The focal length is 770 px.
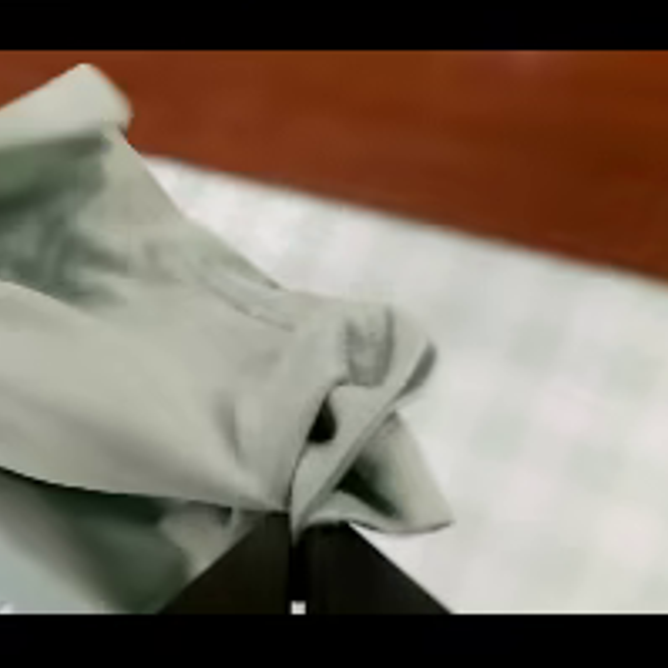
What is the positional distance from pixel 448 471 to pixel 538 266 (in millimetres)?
191

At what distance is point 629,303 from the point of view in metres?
0.629

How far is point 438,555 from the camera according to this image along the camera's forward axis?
587 mm

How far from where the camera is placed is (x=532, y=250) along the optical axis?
2.212ft

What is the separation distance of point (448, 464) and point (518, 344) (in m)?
0.117

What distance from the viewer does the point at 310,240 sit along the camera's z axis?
71.3cm

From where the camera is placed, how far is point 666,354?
60.6 centimetres

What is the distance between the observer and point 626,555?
0.558m

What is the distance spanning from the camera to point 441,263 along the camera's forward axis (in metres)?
0.683

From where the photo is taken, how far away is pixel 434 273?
2.231 feet

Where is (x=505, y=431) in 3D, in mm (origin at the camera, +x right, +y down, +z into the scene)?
(134, 77, 609)

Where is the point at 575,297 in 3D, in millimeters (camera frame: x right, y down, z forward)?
(197, -30, 643)

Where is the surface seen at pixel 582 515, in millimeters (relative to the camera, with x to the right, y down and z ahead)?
(184, 135, 575)

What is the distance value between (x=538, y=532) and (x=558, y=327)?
0.549 ft

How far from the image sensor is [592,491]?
1.899 ft

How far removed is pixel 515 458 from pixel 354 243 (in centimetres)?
23.9

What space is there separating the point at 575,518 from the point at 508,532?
49 mm

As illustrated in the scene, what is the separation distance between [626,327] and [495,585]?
22.8 cm
